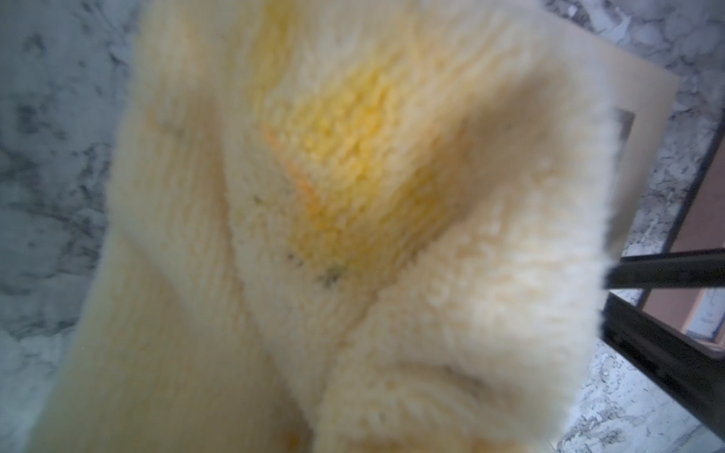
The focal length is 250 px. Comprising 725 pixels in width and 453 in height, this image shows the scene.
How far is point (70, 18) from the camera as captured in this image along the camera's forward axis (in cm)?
6.3

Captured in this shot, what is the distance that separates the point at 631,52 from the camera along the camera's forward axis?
0.12 m

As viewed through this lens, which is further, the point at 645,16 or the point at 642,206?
the point at 642,206

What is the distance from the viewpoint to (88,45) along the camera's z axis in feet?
0.21

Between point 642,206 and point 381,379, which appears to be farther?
point 642,206

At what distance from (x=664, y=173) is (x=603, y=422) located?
0.19 meters

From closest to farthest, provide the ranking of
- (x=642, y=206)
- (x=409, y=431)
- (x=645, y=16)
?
(x=409, y=431), (x=645, y=16), (x=642, y=206)

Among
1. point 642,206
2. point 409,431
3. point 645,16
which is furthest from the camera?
point 642,206

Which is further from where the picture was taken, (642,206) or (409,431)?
(642,206)

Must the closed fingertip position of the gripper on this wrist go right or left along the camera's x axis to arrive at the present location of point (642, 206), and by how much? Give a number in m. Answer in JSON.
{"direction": "right", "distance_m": 0.161}

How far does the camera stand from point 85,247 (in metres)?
0.07

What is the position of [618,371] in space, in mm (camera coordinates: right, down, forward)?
(195, 103, 197)

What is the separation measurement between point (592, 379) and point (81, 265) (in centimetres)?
29.1

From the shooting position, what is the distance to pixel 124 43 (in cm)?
6.7

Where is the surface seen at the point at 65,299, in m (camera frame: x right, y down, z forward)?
(-0.092, 0.020, 0.077)

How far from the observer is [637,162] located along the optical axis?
11.6cm

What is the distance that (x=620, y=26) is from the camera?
0.362ft

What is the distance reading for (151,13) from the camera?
0.06 metres

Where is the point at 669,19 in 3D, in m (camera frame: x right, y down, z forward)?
(0.137, -0.090, 0.115)

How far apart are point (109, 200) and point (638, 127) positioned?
19.9 centimetres

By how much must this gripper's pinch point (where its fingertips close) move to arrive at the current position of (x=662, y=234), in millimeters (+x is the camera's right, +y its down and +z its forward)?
(187, -47, 65)

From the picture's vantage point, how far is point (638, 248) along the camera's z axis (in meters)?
0.16

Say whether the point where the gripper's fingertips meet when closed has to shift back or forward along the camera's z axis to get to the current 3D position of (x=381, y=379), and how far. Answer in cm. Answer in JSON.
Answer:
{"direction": "back", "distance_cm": 3.7}

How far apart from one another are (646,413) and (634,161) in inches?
9.95

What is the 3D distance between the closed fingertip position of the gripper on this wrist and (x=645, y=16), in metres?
0.19
